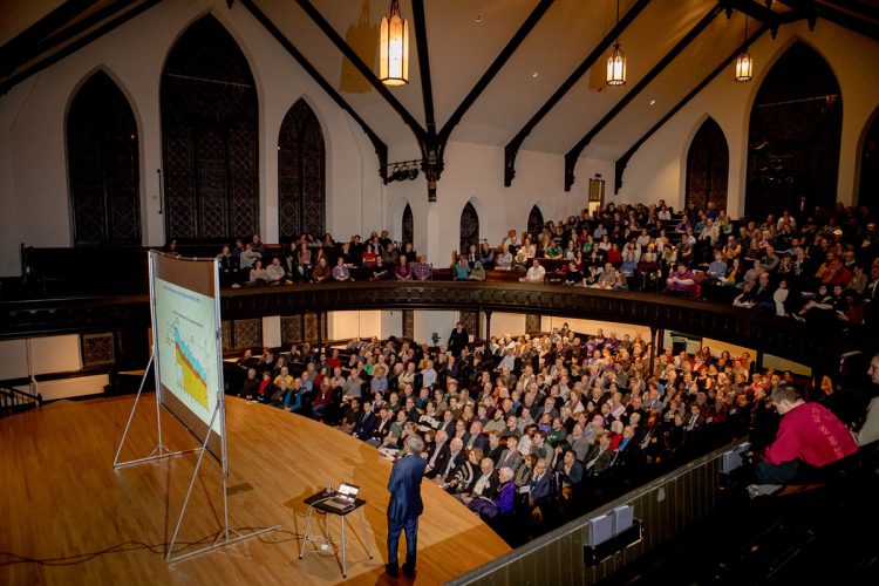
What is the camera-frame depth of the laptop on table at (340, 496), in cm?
525.0
